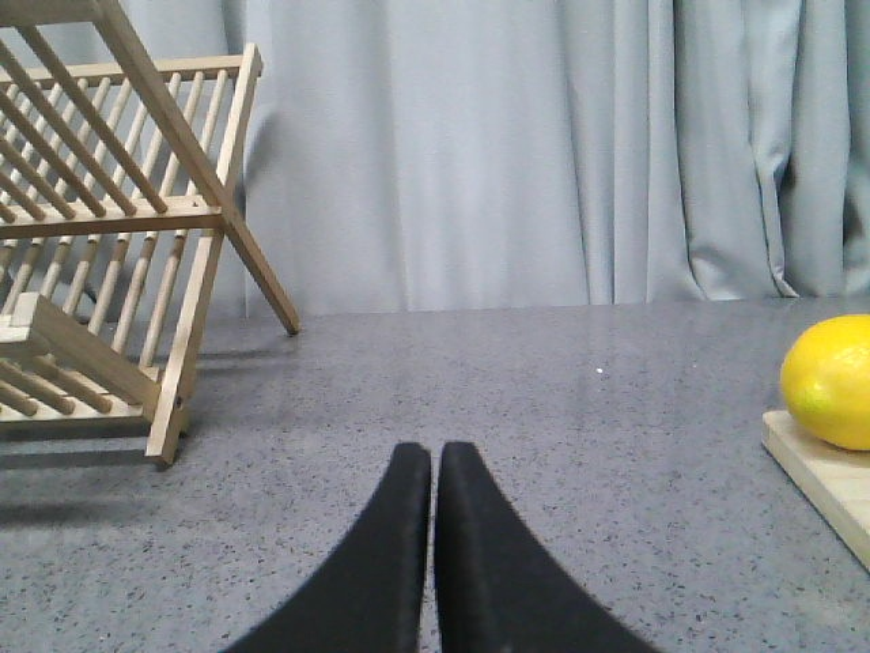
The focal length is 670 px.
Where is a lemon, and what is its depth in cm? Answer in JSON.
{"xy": [825, 366], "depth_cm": 32.2}
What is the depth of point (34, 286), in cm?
51.9
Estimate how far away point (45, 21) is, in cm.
33.8
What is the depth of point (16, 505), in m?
0.376
